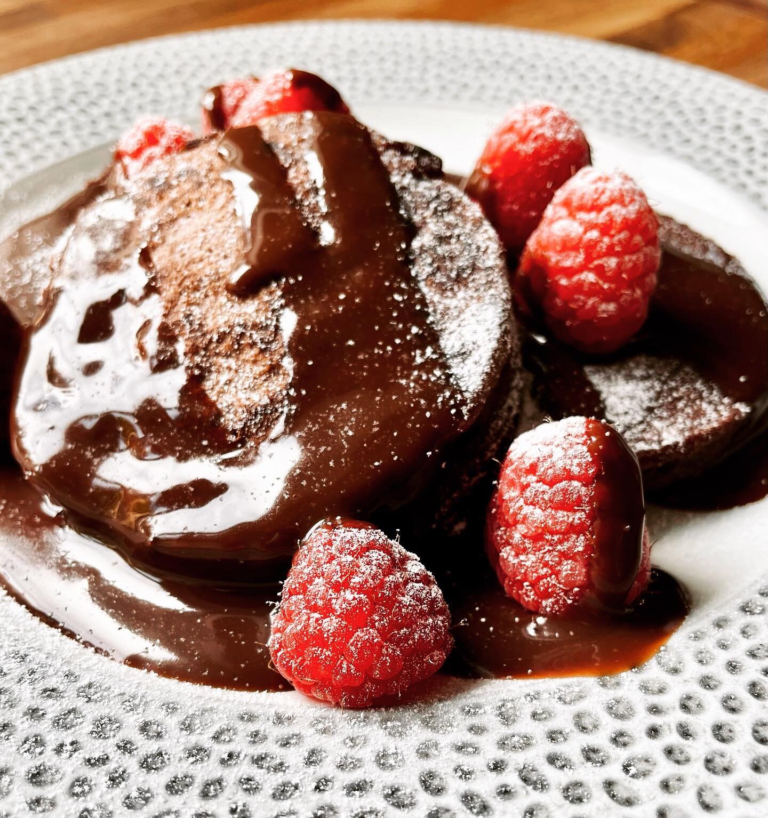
<question>The chocolate pancake at (266, 350) is how far from the camera in centimeters? Return JSON.</question>
<answer>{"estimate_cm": 17.2}</answer>
<question>The raspberry at (569, 519) is how far from the camera in centimeters? Return JSON.</question>
<answer>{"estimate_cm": 15.9}</answer>
<question>The surface at (362, 287) is how far from the camera in centimeters? Return JSON.</question>
<answer>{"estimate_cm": 17.3}</answer>
<question>The surface at (545, 578) is how far from the camera in centimeters? Return JSON.</question>
<answer>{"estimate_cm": 16.2}</answer>
<question>The surface at (422, 373) is how far from the camera in centimeters? Return JSON.</question>
<answer>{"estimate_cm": 16.9}</answer>
<question>The surface at (315, 587) is how far from the camera in centimeters? Return JSON.</question>
<answer>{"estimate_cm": 15.1}</answer>
<question>how far between the chocolate pancake at (266, 350) and the raspberry at (569, 519)
Report lengths in centimeters. Return JSON.</question>
<answer>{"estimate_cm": 4.5}</answer>
<question>How far is the surface at (362, 287) to the surface at (422, 373) in centimeters? Return JSON.</question>
<answer>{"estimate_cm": 1.4}</answer>
